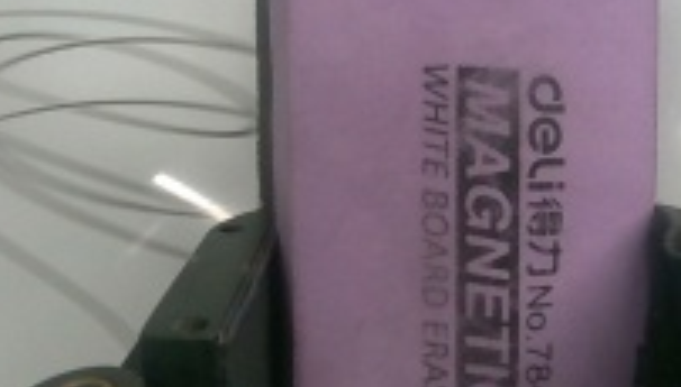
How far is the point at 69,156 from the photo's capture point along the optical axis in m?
0.145

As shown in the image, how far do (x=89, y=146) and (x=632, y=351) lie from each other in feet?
0.344

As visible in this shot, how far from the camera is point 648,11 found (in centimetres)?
8.6

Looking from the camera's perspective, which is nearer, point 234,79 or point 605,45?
point 605,45

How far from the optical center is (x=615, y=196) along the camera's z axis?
0.088 meters

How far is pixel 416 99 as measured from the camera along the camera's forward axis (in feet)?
0.273

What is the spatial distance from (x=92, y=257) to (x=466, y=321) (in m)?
0.084

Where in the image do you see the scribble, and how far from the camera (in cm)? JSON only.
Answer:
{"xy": [48, 72], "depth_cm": 14.8}

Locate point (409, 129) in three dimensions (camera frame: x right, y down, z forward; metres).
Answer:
(0.008, -0.007, 0.084)

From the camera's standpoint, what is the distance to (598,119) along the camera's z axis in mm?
86

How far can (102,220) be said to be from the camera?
14.2 centimetres

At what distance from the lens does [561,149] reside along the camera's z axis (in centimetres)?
8.6

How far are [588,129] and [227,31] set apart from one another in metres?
0.077

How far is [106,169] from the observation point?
14.3cm

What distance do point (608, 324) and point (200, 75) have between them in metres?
0.087

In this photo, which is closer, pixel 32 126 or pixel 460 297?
pixel 460 297

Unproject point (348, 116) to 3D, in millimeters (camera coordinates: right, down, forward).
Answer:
(1, -9, 83)
